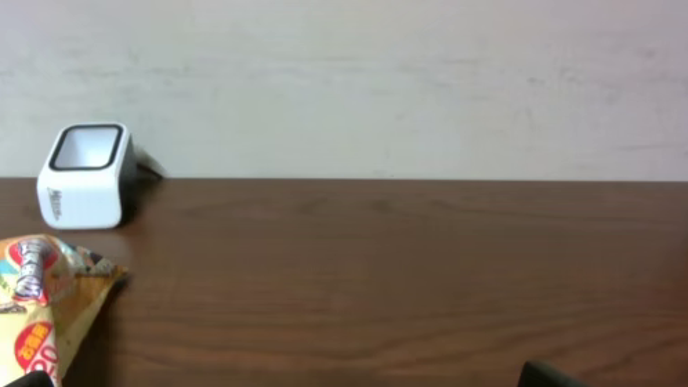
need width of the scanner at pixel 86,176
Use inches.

3.4 in

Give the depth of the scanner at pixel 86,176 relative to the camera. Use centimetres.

47.4 cm

